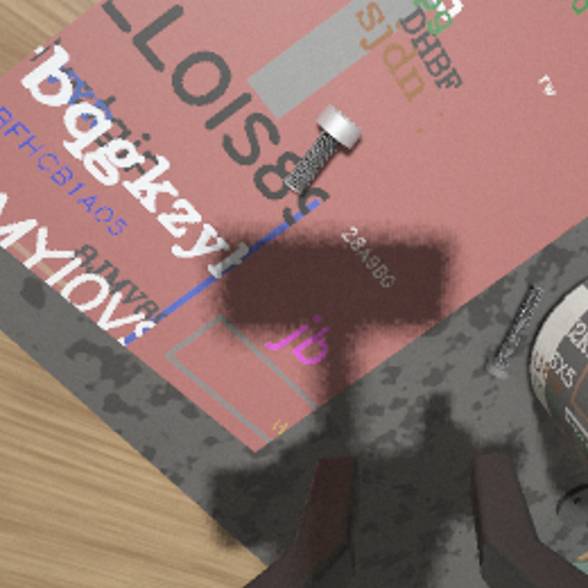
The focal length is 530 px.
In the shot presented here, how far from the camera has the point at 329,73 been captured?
13.4cm

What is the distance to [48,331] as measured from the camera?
18.0 cm

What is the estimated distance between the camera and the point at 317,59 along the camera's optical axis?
133 millimetres

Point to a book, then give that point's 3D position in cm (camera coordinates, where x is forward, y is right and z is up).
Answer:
[378, 10], at (12.8, 2.2, 7.2)

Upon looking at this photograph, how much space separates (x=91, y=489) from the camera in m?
0.211

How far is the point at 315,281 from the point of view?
16.1 centimetres

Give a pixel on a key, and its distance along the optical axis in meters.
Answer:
[584,512], 0.231 meters

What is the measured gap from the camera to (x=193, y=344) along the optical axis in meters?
0.169

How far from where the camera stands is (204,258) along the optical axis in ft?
0.514

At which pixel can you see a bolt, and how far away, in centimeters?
(514, 333), 18.1 centimeters

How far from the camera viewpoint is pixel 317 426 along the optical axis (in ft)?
0.664
